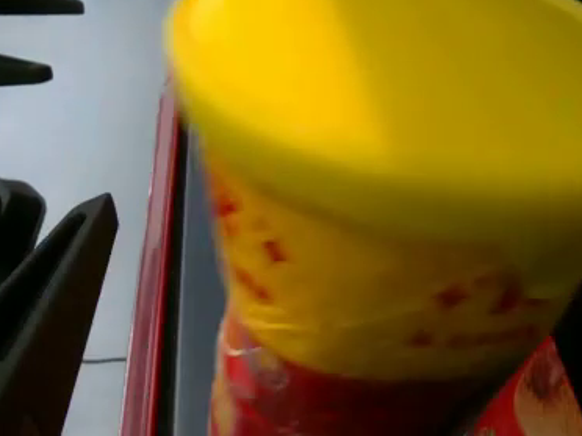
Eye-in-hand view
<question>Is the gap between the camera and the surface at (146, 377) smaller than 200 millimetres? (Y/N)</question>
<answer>N</answer>
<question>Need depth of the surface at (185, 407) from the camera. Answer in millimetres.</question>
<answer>approximately 243 millimetres</answer>
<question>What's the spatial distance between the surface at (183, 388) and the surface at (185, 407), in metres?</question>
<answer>approximately 0.010 metres</answer>
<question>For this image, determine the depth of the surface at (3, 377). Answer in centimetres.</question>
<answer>approximately 7.2 centimetres</answer>
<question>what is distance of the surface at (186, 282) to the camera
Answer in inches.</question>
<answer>approximately 11.6 inches</answer>
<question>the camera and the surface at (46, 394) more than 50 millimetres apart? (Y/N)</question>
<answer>Y</answer>
